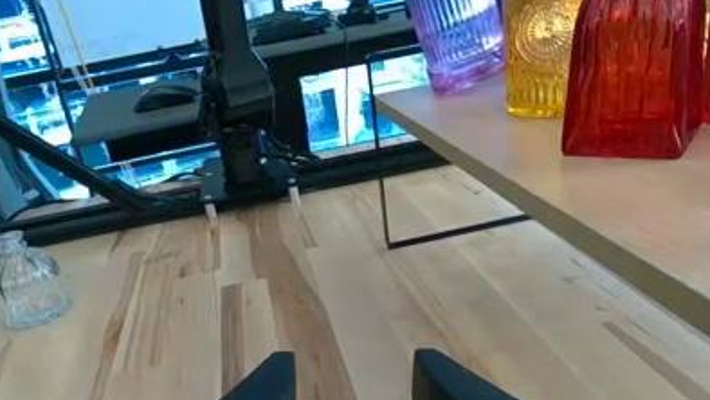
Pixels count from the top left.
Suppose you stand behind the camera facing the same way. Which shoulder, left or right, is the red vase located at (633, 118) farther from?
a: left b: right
a
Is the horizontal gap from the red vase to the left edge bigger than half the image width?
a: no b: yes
b
